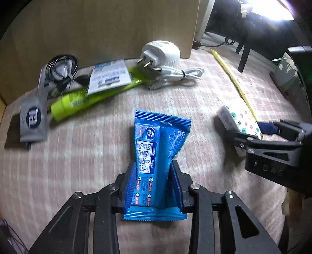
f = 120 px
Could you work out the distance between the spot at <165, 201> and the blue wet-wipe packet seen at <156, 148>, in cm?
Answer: about 5.5cm
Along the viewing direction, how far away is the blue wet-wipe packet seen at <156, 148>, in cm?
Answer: about 12.2cm
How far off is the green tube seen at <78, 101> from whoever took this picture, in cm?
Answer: about 14.0cm
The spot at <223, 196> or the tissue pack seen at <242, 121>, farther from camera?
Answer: the tissue pack seen at <242, 121>
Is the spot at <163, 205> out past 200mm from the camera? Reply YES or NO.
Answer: NO
